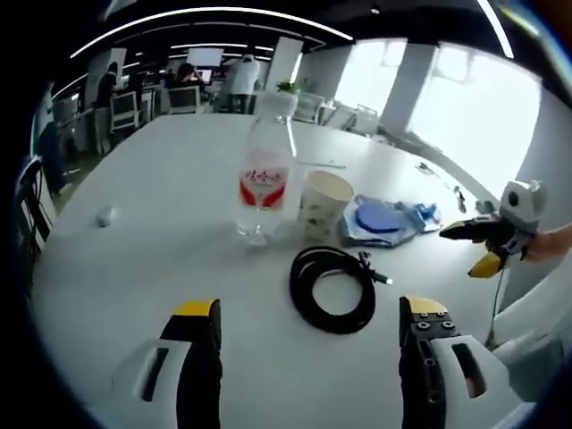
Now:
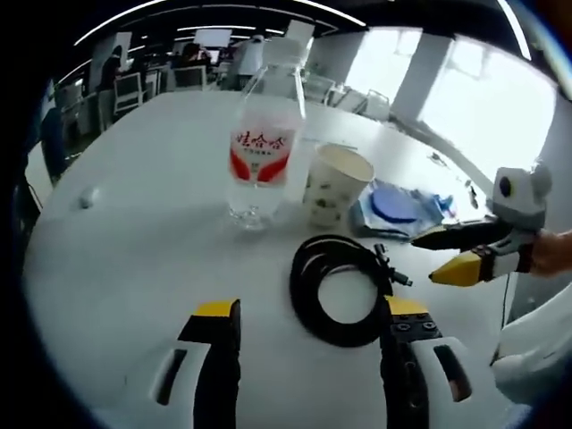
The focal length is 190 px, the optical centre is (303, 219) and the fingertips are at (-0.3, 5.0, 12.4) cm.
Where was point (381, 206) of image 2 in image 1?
[365, 219]
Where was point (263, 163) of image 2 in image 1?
[266, 193]
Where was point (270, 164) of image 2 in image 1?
[271, 193]
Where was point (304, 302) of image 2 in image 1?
[302, 300]
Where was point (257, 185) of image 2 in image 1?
[260, 209]
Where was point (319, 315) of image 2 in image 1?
[315, 309]
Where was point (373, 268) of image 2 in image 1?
[357, 271]
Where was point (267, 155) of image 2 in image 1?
[269, 186]
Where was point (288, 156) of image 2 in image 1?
[284, 187]
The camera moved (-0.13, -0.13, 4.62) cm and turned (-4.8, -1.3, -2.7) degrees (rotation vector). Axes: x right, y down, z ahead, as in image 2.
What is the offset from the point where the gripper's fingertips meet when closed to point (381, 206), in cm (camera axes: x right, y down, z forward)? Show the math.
Same point in image 1: (365, 219)
Lens distortion: too large to triangulate
Depth by eye ≈ 27.6 cm
Right of the camera ≈ 12.0 cm
Down from the camera ≈ -2.2 cm
From the fingertips = (right, down, depth) − fingertips = (12.0, -2.2, 27.6) − (-0.3, 5.0, 12.4) = (12.3, -7.2, 15.2) cm
Would the fingertips close on that exact spot? no
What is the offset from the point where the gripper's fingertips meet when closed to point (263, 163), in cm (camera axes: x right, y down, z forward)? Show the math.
Same point in image 1: (266, 193)
Lens distortion: too large to triangulate
Depth by eye ≈ 13.5 cm
Right of the camera ≈ -3.0 cm
Down from the camera ≈ -4.2 cm
From the fingertips = (right, down, depth) − fingertips = (-3.0, -4.2, 13.5) − (-0.3, 5.0, 12.4) = (-2.7, -9.2, 1.1) cm
Would the fingertips close on that exact spot? no
